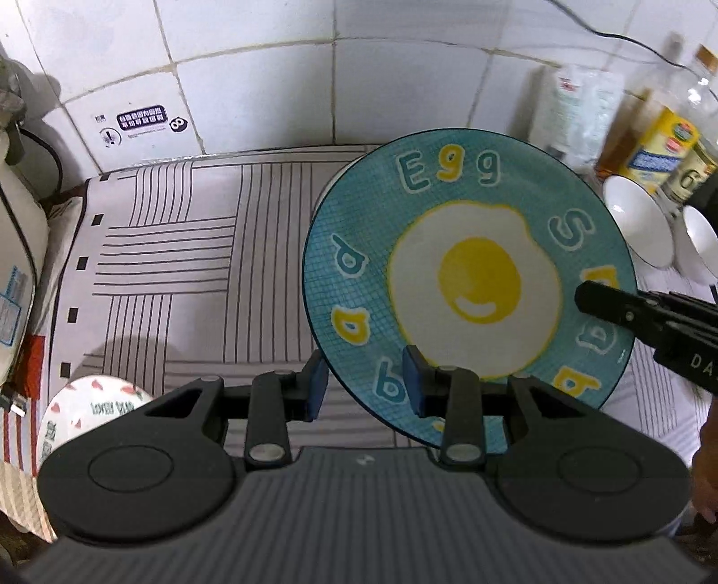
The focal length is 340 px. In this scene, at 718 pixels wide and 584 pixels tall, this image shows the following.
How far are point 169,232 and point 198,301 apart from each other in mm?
85

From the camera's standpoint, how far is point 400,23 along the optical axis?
0.228 meters

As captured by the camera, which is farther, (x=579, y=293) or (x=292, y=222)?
(x=292, y=222)

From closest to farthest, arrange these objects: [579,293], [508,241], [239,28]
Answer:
[579,293] < [508,241] < [239,28]

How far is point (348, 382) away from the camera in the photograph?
0.143m

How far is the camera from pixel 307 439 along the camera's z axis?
0.733 feet

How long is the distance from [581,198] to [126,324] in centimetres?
37.3

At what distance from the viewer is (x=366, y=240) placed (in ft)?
0.610

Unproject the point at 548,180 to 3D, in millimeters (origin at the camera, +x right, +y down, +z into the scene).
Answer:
(121, -63, 187)

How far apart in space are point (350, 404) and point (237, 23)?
32.5 centimetres

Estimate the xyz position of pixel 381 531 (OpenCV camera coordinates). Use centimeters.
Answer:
(0.3, 3.9, 4.1)

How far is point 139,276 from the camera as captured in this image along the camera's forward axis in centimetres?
27.0

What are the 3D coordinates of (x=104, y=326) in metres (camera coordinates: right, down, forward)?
(-0.242, 0.046, 0.245)

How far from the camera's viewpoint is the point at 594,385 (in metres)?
0.144

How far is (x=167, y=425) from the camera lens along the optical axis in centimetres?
6.1

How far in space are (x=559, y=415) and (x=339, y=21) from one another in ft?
0.996

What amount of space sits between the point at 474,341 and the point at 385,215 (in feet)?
0.286

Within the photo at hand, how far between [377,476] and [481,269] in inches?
6.17

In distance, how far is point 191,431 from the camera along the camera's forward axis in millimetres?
62

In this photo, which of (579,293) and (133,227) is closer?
(579,293)

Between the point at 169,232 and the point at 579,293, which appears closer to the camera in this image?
the point at 579,293

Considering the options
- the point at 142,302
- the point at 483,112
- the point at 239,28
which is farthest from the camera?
the point at 483,112

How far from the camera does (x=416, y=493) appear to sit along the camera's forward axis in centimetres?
4.9
